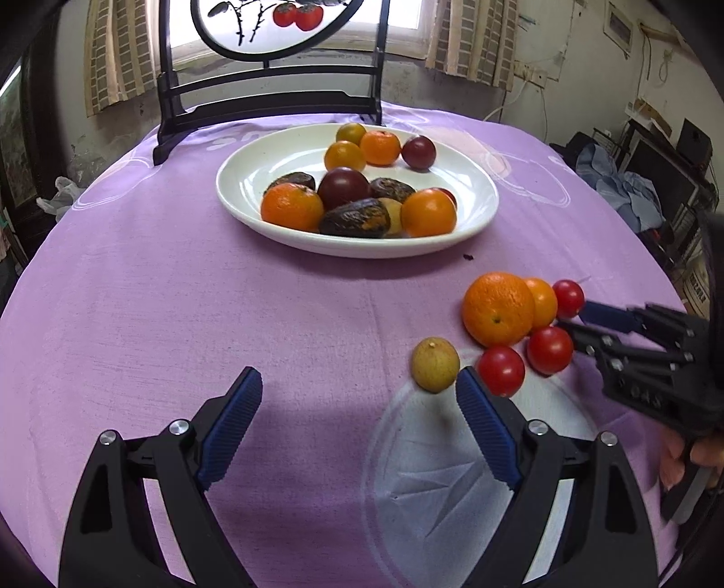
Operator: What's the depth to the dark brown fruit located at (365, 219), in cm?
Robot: 15 cm.
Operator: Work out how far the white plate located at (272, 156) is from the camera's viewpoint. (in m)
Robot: 0.27 m.
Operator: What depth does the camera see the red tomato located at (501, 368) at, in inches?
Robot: 5 in.
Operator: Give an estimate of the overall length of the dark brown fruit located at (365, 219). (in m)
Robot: 0.04 m.
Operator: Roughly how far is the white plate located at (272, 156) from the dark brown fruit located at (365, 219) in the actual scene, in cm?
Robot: 19 cm.
